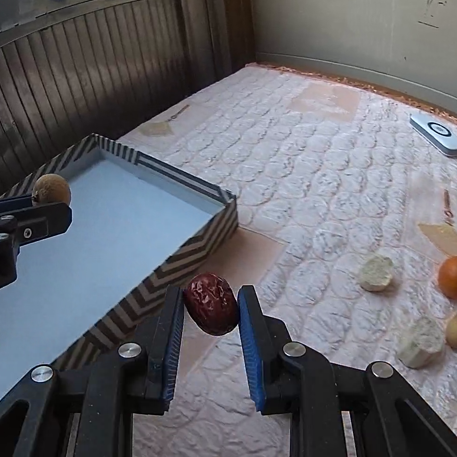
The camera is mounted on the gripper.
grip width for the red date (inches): 0.8
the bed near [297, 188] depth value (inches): 10.8
